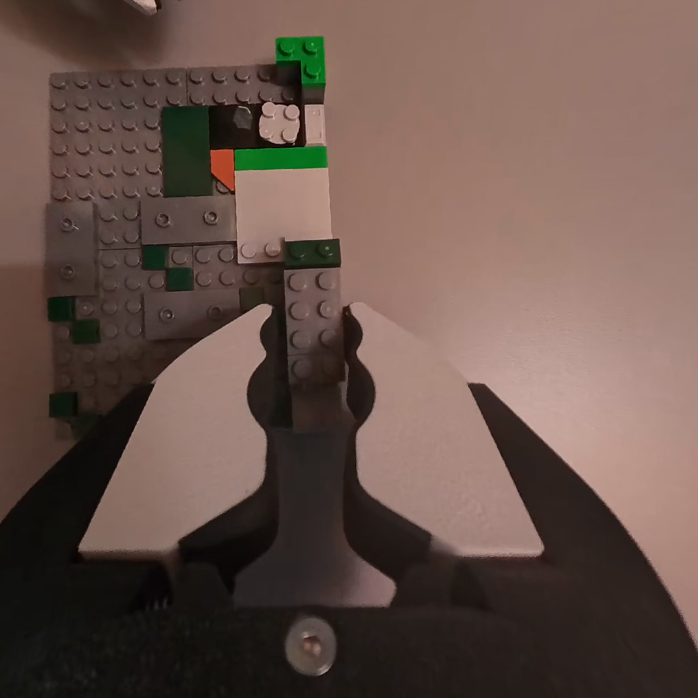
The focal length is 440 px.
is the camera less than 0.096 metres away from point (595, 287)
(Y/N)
N.
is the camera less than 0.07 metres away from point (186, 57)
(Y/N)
N.
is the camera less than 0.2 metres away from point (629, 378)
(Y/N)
Y.
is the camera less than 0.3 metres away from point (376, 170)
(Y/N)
Y.
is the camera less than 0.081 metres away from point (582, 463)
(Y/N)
N.
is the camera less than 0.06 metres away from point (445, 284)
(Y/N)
N.
